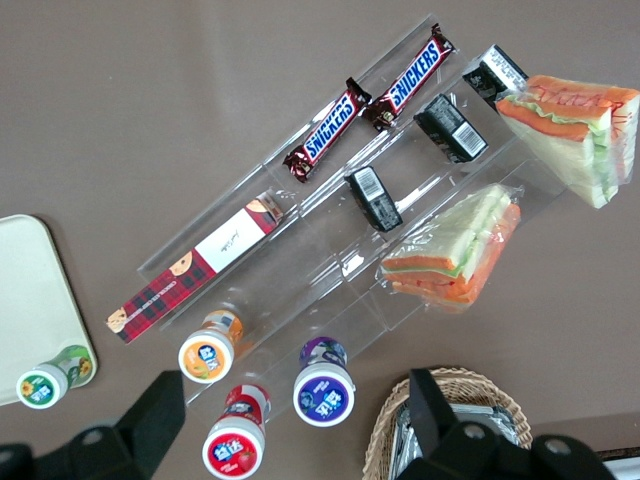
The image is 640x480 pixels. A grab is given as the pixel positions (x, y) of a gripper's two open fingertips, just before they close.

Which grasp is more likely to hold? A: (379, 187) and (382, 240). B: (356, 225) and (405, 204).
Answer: B

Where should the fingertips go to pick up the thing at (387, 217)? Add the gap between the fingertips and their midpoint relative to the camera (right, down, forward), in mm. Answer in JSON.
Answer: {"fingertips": [[352, 211], [391, 186]], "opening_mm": 52, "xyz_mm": [53, -46, 430]}

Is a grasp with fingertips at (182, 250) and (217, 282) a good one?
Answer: Yes

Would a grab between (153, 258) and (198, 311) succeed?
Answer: Yes

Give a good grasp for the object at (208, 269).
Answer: [[181, 248], [214, 287]]

